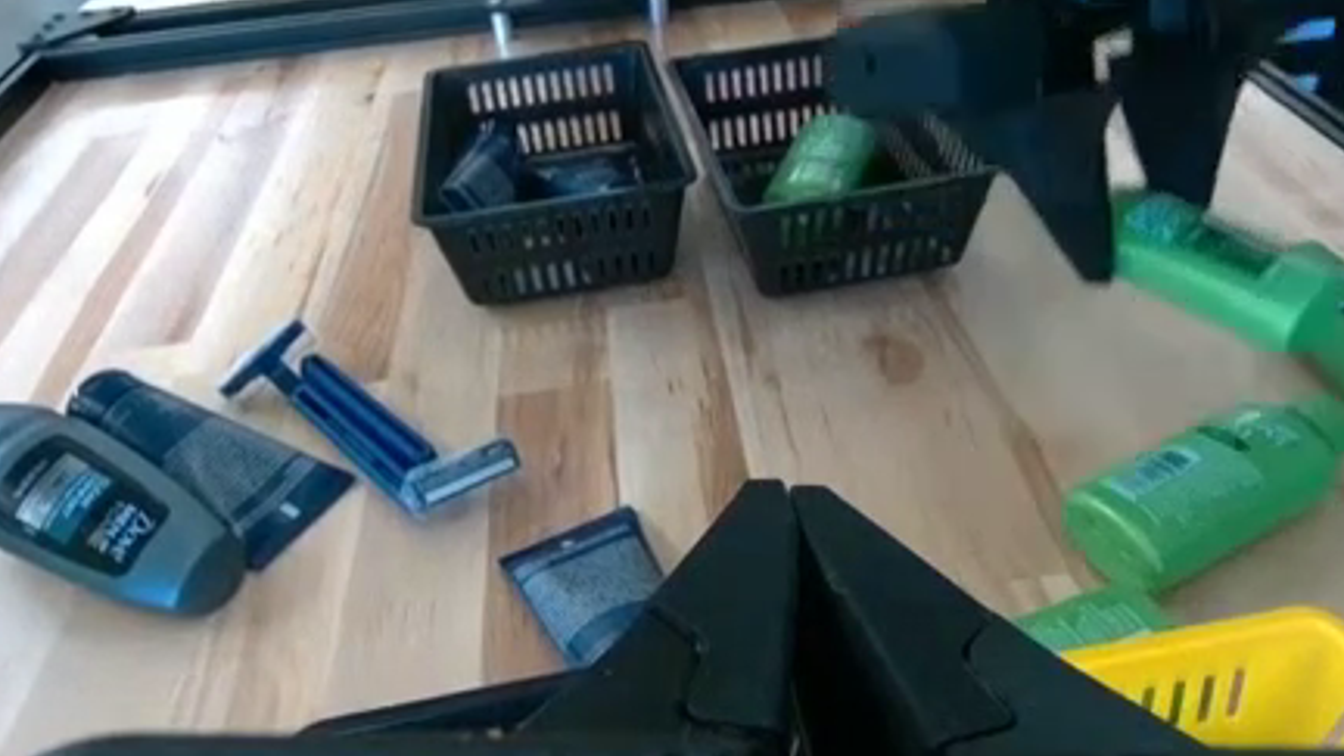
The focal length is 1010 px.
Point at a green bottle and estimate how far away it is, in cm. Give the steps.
Location: (1202, 493)
Opposite edges: (1189, 429), (1246, 543)
Span in the image = √((1246 - 1189)² + (543 - 429)²) = 127 px
True span ≈ 3.7 cm
Distance from the camera = focal length × true span / span in the image = 1010 × 3.7 / 127 = 29.4 cm
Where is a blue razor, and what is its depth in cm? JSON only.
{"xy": [427, 477], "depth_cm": 33.0}
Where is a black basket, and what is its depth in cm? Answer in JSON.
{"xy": [567, 244], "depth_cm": 40.7}
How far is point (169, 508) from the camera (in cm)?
31.3
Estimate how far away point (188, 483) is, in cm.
33.4
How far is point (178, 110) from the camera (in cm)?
62.8
